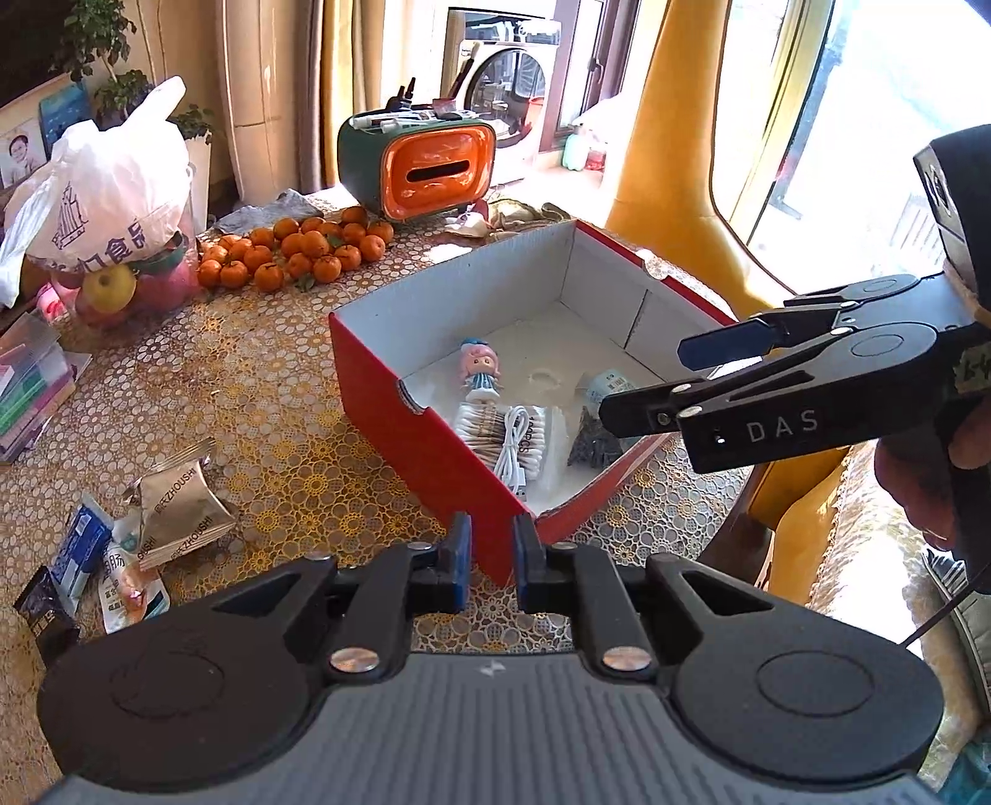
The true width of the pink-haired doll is thirty-two millimetres.
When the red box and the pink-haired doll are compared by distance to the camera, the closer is the pink-haired doll.
